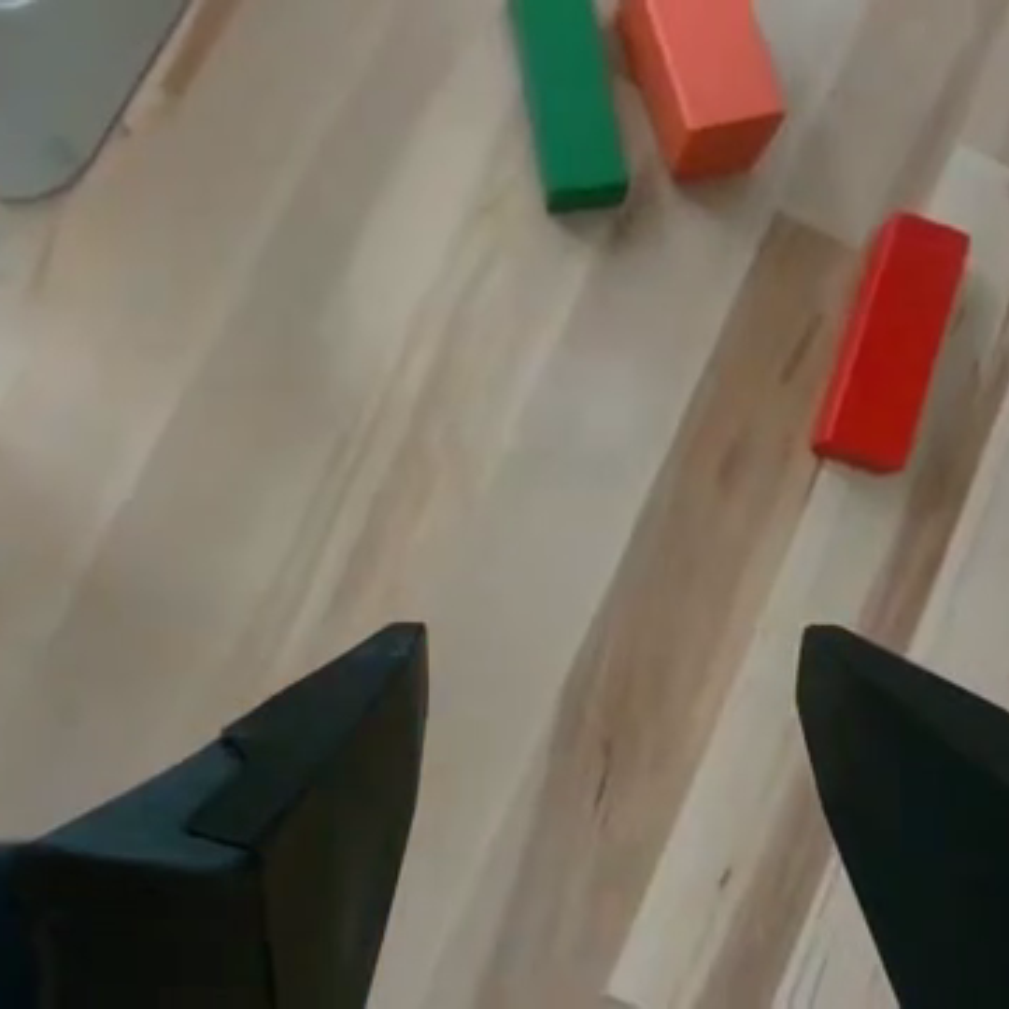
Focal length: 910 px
Is it false or true that the green block at (561, 57) lies on the side of the red-orange block at (867, 421) opposite the right? -> true
If a scanner moves across this frame left to right, which of the green block at (561, 57) or the red-orange block at (867, 421) gets scanned earlier? -> the green block
